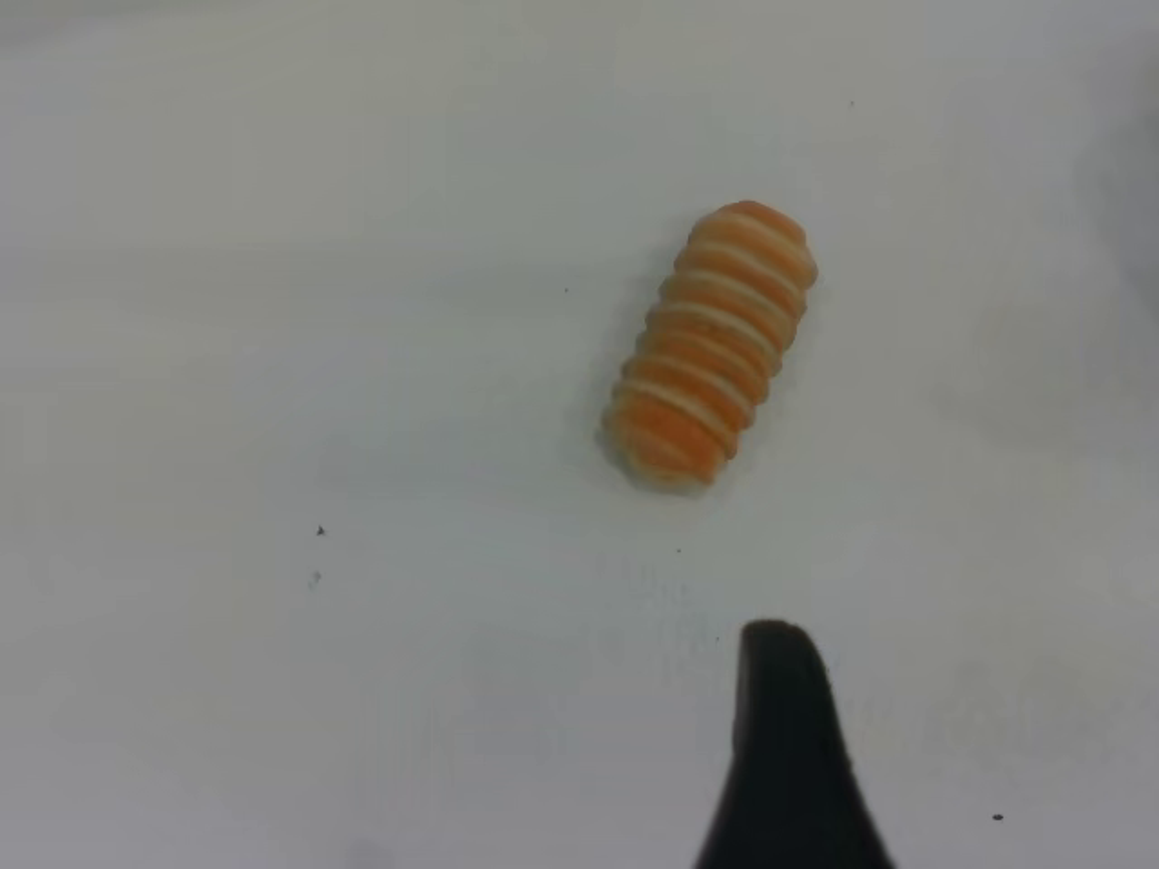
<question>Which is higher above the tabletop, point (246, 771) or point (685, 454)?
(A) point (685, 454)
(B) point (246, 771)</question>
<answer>(A) point (685, 454)</answer>
